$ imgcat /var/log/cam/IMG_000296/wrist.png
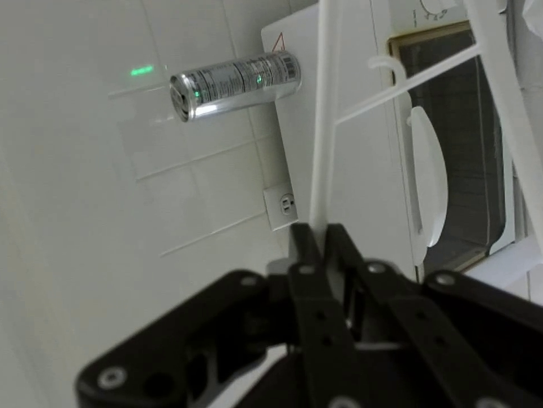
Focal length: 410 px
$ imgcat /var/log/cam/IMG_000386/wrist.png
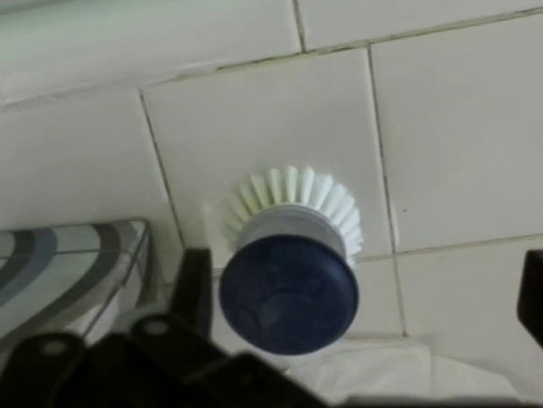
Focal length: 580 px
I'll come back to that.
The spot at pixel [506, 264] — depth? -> 31 centimeters
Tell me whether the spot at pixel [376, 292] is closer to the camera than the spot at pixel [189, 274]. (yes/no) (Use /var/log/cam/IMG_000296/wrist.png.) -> yes
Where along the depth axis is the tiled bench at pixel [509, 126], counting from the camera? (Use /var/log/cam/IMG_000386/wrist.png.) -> 28 centimeters
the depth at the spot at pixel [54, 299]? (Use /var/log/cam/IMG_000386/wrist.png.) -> 24 centimeters
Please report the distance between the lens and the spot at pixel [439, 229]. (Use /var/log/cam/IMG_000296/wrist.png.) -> 44 centimeters
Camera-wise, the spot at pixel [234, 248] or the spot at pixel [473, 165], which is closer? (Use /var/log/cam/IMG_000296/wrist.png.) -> the spot at pixel [473, 165]
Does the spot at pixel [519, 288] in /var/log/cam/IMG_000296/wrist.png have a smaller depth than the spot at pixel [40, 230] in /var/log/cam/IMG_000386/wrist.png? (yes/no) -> no
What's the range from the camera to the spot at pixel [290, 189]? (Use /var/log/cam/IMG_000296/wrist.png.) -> 67 centimeters
